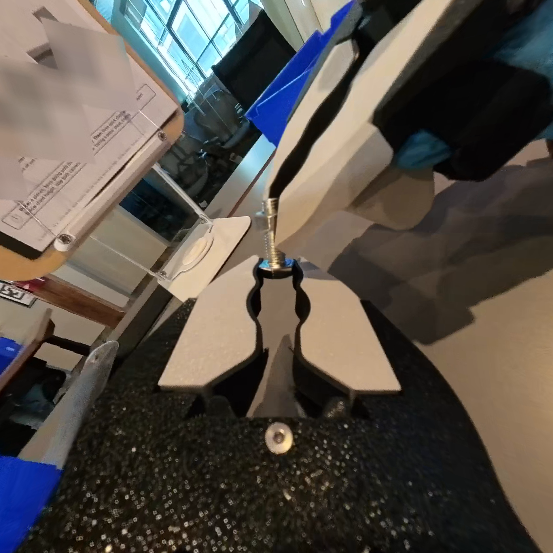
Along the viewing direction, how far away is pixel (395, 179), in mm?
91 mm.
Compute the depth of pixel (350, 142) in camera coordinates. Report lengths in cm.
7.4 cm.
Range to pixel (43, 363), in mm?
1301 mm.
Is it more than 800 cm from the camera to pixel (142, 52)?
No.
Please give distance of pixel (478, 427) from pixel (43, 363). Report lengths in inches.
74.4 in.
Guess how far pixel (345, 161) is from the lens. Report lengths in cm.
7.6 cm.
